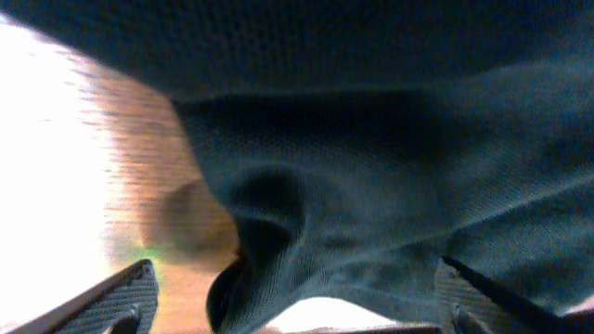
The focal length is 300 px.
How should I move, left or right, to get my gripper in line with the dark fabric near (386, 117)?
right
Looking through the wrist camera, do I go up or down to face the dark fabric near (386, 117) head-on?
up
